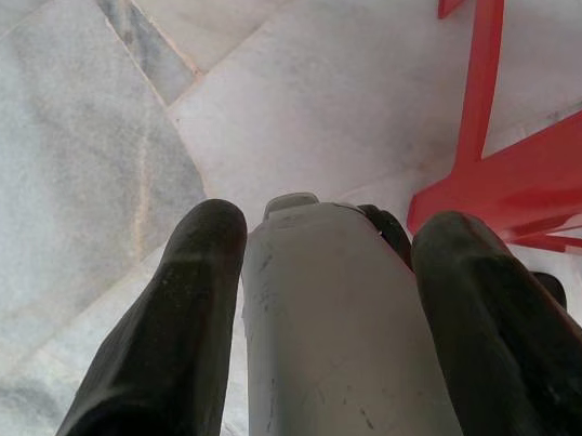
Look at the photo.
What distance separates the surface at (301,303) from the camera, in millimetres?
123 mm
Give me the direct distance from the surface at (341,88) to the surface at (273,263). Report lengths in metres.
0.433 m
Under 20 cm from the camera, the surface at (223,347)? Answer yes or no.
Yes
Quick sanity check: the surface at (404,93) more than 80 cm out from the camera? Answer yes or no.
No
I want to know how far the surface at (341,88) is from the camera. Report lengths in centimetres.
54.0 cm
